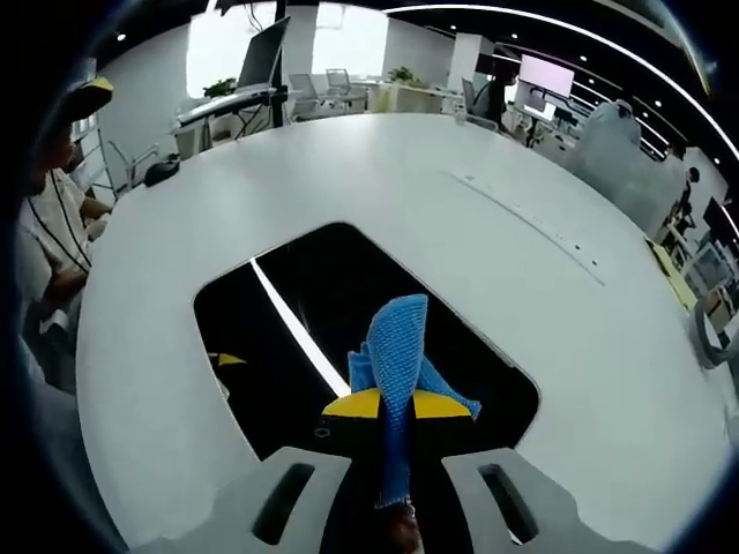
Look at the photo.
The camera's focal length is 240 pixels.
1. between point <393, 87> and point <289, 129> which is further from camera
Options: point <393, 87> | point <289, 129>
point <393, 87>
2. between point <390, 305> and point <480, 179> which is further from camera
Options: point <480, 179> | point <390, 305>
point <480, 179>
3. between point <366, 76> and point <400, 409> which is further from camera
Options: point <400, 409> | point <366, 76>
point <366, 76>
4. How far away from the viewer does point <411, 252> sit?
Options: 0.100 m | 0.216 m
0.216 m
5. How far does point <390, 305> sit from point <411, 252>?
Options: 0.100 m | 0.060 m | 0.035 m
0.100 m
